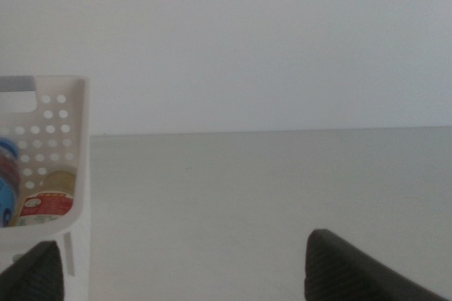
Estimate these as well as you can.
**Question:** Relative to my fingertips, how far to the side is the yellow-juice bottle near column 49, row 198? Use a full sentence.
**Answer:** With respect to the gripper tips, the lateral displacement of the yellow-juice bottle near column 49, row 198 is 11.8cm left.

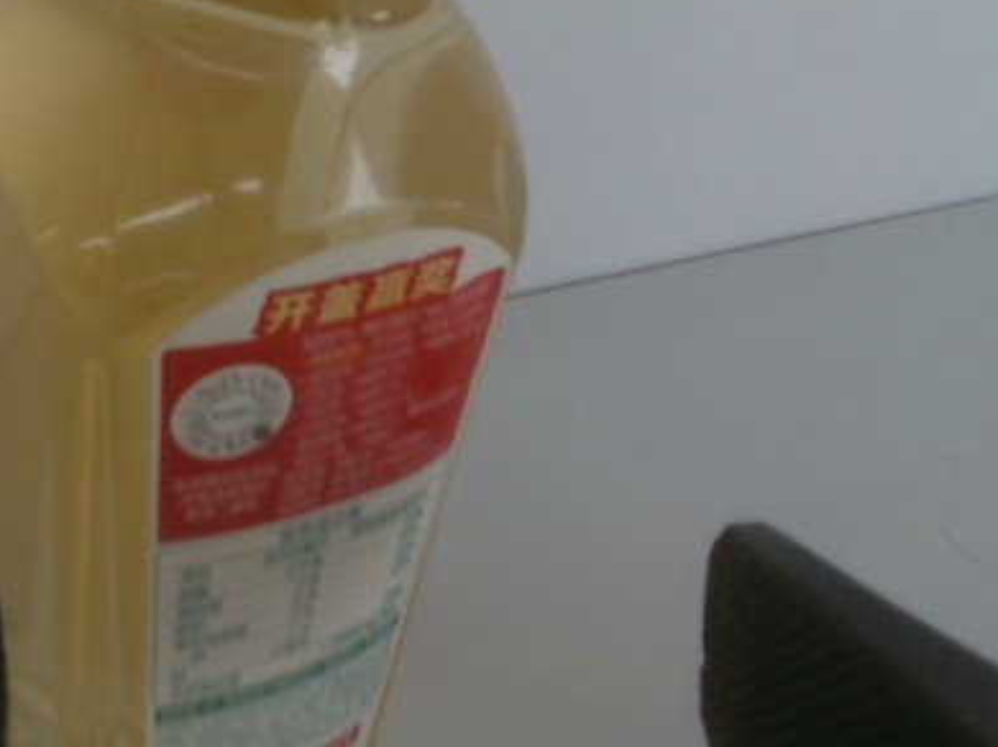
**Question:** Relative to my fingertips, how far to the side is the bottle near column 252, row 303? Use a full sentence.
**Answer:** With respect to the gripper tips, the lateral displacement of the bottle near column 252, row 303 is 1.2cm left.

